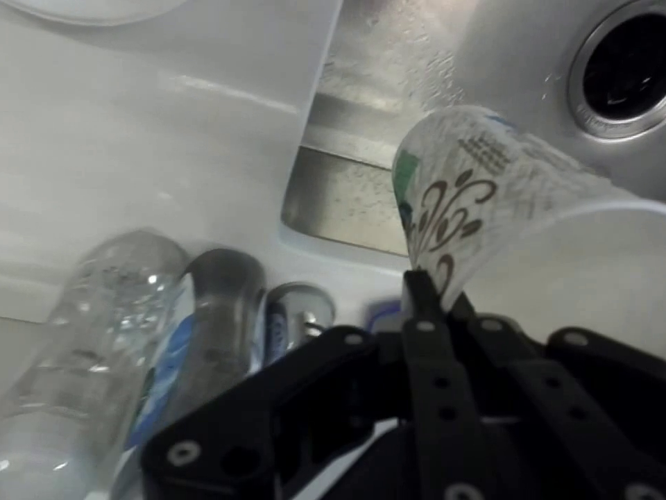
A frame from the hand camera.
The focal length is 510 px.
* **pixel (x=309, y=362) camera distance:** 4.4 in.
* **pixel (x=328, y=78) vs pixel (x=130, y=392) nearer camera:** Pixel (x=130, y=392).
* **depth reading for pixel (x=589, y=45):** 16.1 in.
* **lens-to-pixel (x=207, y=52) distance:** 9.2 in.
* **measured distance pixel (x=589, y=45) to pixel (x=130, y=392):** 16.4 in.
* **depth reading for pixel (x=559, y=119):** 17.5 in.
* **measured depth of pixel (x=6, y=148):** 9.9 in.
